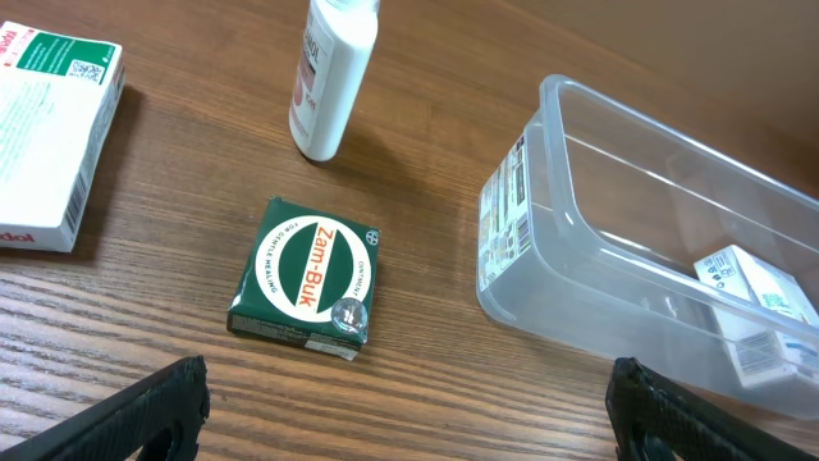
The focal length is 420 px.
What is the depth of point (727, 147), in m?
0.561
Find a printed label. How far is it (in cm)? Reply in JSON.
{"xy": [504, 237], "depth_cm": 23.6}
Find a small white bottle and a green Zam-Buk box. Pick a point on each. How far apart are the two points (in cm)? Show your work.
Small white bottle: at (325, 36), depth ~ 20.1 cm
Green Zam-Buk box: at (302, 301), depth ~ 18.8 cm
Offset across the image ~ 12.7 cm
Depth offset = 20.1 - 18.8 = 1.3 cm
Distance = sqrt(offset across the image**2 + depth offset**2) = sqrt(12.7**2 + 1.3**2) = 12.8 cm
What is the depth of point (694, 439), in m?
0.067
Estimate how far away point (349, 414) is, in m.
0.193
